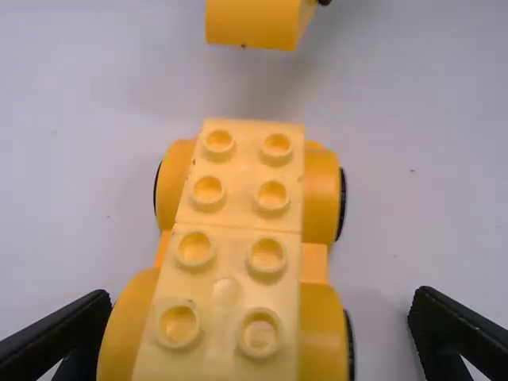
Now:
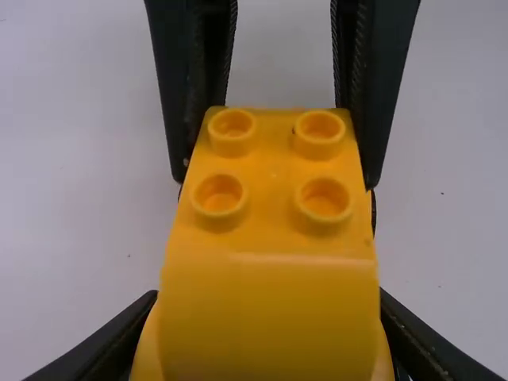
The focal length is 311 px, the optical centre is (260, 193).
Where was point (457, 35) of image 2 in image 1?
[454, 16]
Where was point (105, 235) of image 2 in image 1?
[93, 197]
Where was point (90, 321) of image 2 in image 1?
[75, 270]
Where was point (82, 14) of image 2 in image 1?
out of view
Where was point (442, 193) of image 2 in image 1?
[414, 170]
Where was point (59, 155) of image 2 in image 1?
[56, 123]
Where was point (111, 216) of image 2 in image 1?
[99, 180]
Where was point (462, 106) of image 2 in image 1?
[447, 88]
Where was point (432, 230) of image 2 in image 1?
[398, 204]
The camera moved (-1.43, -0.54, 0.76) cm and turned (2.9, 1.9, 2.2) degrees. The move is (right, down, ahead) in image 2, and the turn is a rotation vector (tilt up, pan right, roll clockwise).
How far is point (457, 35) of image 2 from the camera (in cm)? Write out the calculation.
Same point in image 1: (454, 16)
Lens distortion: small
Without the rotation = (454, 16) rotated by (-2.9, -1.9, -2.2) degrees = (429, 33)
Parallax in x = 429 - 457 = -28 px
Pixels from centre = 429 - 260 = 169 px
Depth = (focal length * move right - pixels from centre * move ahead) / parallax = (311 * (-1.43) - 169 * 0.76) / (-28) = (-444.73 - 128.44) / (-28) = -573.17 / (-28) = 20.5 cm
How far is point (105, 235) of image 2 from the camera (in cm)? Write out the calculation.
Same point in image 1: (93, 197)
Lens distortion: small
Without the rotation = (93, 197) rotated by (-2.9, -1.9, -2.2) degrees = (80, 220)
Parallax in x = 80 - 105 = -25 px
Pixels from centre = 80 - 260 = -180 px
Depth = (focal length * move right - pixels from centre * move ahead) / parallax = (311 * (-1.43) - (-180) * 0.76) / (-25) = (-444.73 - (-136.8)) / (-25) = -307.93 / (-25) = 12.3 cm
